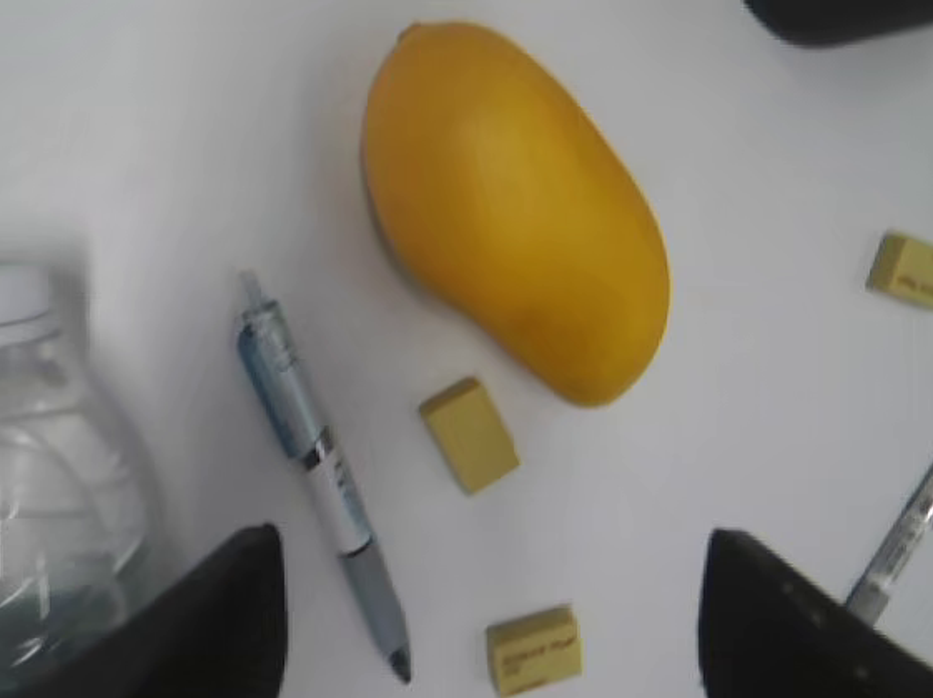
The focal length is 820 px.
Question: Does the yellow mango at [509, 208] surpass 4 cm in width?
Answer: Yes

Question: Looking at the picture, what's the actual width of the small yellow eraser block at [461, 416]?
Answer: 2.1 cm

Question: What does the yellow mango at [509, 208] measure lengthwise?
Answer: 10.9 cm

